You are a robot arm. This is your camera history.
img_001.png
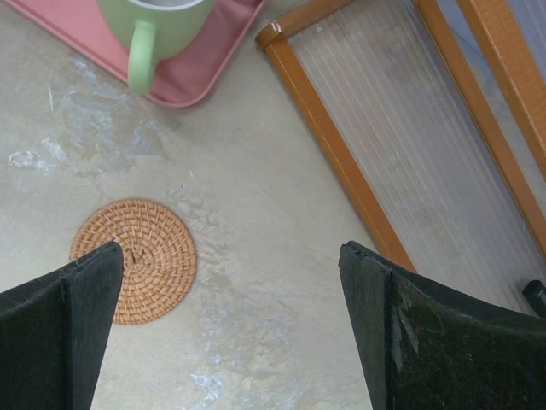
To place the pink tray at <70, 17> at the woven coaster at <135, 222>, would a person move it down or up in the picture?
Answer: down
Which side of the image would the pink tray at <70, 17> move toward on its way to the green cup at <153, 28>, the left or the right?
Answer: right
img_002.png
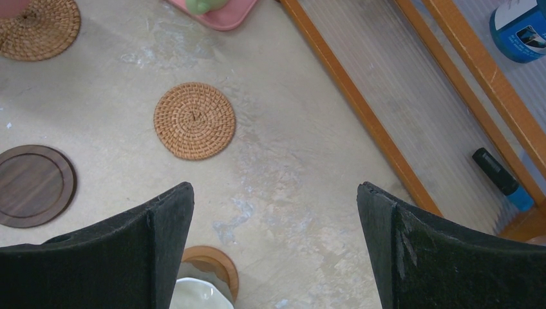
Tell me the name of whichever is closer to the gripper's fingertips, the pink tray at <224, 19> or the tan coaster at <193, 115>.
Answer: tan coaster
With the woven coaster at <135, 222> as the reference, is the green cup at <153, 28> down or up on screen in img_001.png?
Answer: up
